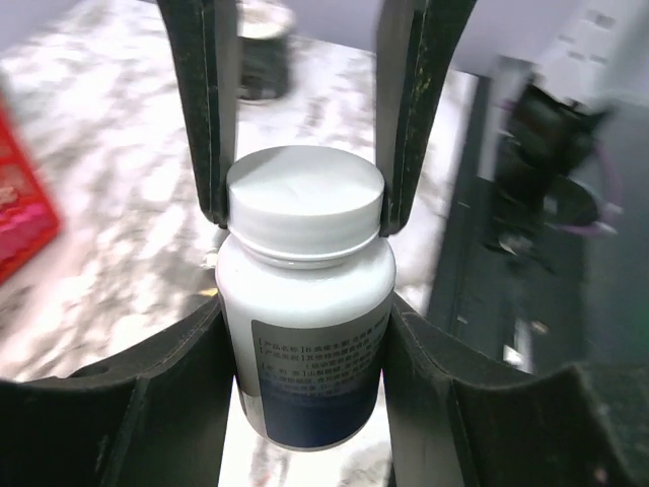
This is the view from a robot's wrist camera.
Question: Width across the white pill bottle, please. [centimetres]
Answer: 4.4 cm

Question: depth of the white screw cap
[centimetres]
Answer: 8.4 cm

